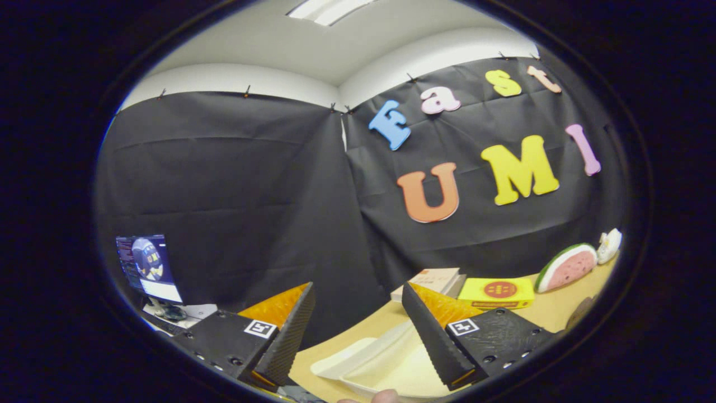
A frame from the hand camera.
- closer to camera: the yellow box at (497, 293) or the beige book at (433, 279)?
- Comparing how far the yellow box at (497, 293) and the beige book at (433, 279) are from the camera, the nearer is the yellow box.
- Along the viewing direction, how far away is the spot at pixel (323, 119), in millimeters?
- Relative to the camera, the spot at pixel (323, 119) sits at a depth of 1133 mm.
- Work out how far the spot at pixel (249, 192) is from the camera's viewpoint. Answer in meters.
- The distance from the camera to the spot at pixel (249, 192) is 0.740 m.
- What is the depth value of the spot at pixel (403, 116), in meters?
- From the viewpoint of this photo, the spot at pixel (403, 116) is 0.965 m away.
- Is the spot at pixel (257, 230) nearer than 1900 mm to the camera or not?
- Yes.
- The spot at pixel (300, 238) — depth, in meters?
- Along the camera's viewing axis, the spot at pixel (300, 238) is 0.878 m out.
